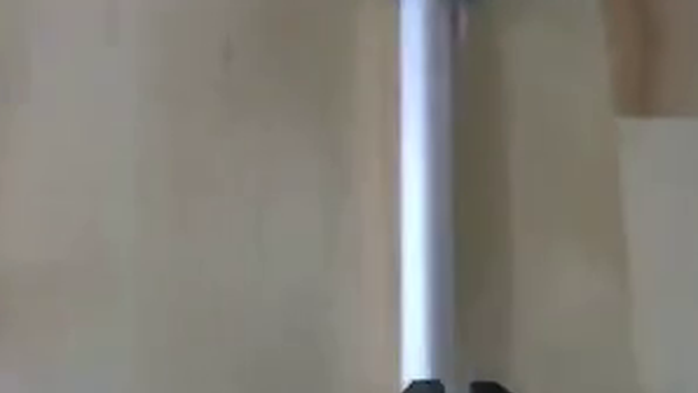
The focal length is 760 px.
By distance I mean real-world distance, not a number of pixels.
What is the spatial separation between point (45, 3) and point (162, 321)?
0.214ft

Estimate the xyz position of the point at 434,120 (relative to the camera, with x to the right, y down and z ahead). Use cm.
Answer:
(1.6, -1.4, 14.1)

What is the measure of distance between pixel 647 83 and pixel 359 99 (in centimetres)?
5.6

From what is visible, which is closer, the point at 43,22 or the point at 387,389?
the point at 387,389

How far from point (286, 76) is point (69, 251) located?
1.98 inches

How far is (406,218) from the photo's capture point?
136mm

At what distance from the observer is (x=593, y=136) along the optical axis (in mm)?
144

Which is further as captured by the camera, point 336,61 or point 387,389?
point 336,61

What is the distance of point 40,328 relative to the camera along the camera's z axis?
129 millimetres

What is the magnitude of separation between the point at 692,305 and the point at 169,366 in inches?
3.67

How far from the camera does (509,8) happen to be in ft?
0.501

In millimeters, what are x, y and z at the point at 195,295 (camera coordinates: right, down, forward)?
(-26, 17, 132)

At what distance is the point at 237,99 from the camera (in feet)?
0.475

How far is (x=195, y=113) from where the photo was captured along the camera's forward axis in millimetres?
144

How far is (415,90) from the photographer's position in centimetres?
14.3

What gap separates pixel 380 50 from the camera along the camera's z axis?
0.149 m

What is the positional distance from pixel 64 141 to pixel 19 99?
12 millimetres

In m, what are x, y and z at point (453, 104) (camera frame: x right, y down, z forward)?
(0.020, -0.017, 0.144)

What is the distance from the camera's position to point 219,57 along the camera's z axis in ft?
0.484
